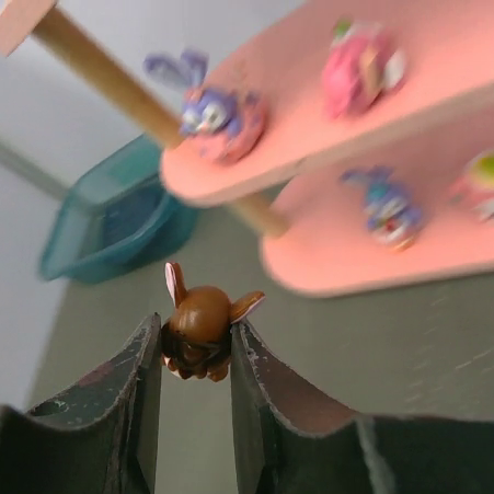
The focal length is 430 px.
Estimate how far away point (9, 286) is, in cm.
85.0
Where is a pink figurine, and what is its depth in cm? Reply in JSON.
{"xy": [365, 68], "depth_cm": 22.9}
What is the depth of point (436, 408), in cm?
32.8
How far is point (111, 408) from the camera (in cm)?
7.3
